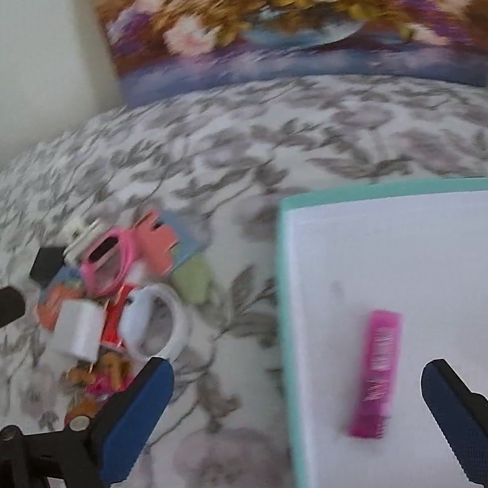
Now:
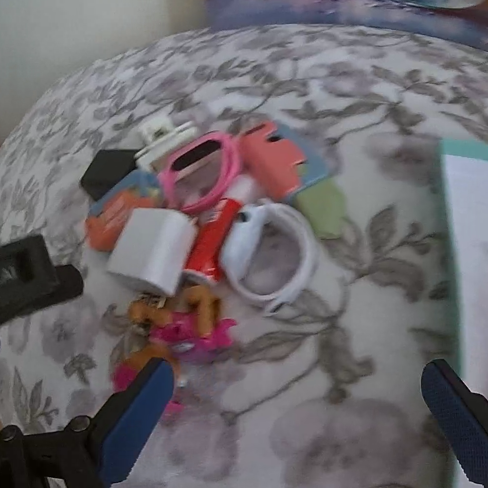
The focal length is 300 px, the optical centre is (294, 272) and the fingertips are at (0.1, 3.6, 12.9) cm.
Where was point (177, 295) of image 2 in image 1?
[98, 361]
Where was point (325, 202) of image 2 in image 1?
[193, 275]
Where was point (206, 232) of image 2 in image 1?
[111, 313]
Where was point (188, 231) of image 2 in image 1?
[100, 314]
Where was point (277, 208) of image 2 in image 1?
[155, 289]
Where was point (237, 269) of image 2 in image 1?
[132, 339]
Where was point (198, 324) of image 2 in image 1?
[111, 381]
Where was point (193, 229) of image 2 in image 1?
[105, 311]
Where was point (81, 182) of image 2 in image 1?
[30, 274]
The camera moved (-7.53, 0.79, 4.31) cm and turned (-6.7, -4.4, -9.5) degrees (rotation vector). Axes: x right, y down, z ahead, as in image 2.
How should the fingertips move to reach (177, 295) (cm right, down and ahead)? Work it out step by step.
Same point in image 1: (98, 361)
Lens distortion: too large to triangulate
Estimated depth: about 15.7 cm
Right of the camera: about -6.5 cm
Down from the camera: about 1.3 cm
Offset = (right, down, depth) - fingertips = (-6.5, 1.3, 15.7) - (0.1, 3.6, 12.9) = (-6.6, -2.3, 2.8) cm
Would the fingertips close on that exact spot? no
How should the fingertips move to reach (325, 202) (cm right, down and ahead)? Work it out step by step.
Same point in image 1: (193, 275)
Lens distortion: small
Corrected for the turn = (193, 275) rotated by (6.7, 4.4, 9.5) degrees = (221, 226)
Shift in x = 221 - 325 = -104 px
Pixels from centre = 221 - 294 = -73 px
Depth = (focal length * move right - pixels from centre * move ahead) / shift = (300 * (-7.53) - (-73) * 4.31) / (-104) = (-2259 - (-314.63)) / (-104) = -1944.37 / (-104) = 18.7 cm
Right of the camera: about 2.0 cm
Down from the camera: about -4.5 cm
Offset = (right, down, depth) - fingertips = (2.0, -4.5, 18.7) - (0.1, 3.6, 12.9) = (1.9, -8.1, 5.8) cm
Would the fingertips close on that exact spot? no
